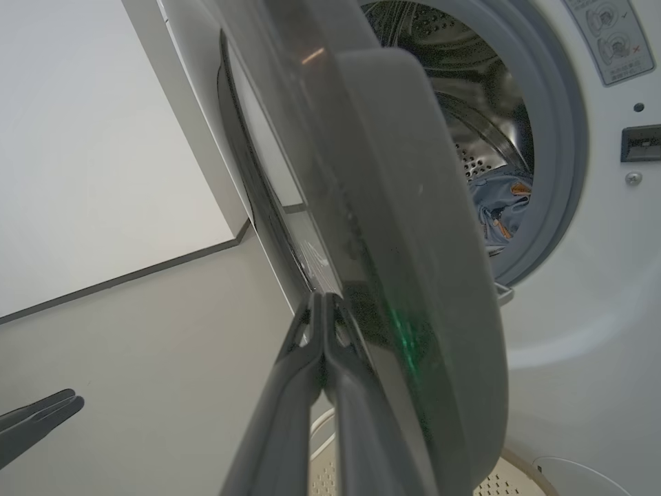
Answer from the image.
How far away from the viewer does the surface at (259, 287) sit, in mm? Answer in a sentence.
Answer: The surface at (259, 287) has a depth from the camera of 1125 millimeters.
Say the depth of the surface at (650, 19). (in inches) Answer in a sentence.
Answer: The surface at (650, 19) appears at a camera distance of 6.8 inches.
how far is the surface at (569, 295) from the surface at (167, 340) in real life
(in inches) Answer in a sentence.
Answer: As the crow flies, the surface at (167, 340) to the surface at (569, 295) is 40.9 inches.
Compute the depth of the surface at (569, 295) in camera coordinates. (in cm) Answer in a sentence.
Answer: From the lens, the surface at (569, 295) is about 28.2 centimeters away.
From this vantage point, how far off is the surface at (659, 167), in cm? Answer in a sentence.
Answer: From the lens, the surface at (659, 167) is about 20.3 centimeters away.
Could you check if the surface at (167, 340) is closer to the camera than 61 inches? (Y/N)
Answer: Y.
